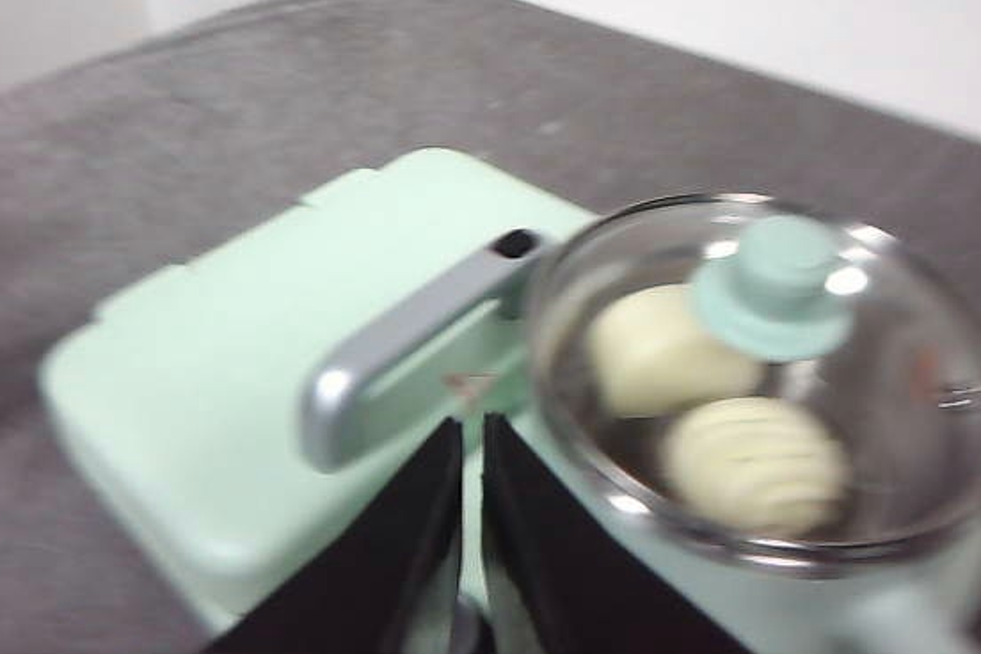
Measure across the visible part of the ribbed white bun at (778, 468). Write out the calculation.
Real size: about 6.2 cm
Edge pixels: (660, 468), (848, 468)
Size in pixels = 848 - 660 = 188 px
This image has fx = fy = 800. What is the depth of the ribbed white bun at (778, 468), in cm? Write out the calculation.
Depth = focal length * real size / size in pixels = 800 * 6.2 / 188 = 26.4 cm
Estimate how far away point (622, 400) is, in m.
0.31
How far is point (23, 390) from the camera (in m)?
0.46
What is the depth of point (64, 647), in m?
0.34
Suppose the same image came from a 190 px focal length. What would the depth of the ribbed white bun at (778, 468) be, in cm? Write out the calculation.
Depth = focal length * real size / size in pixels = 190 * 6.2 / 188 = 6.3 cm
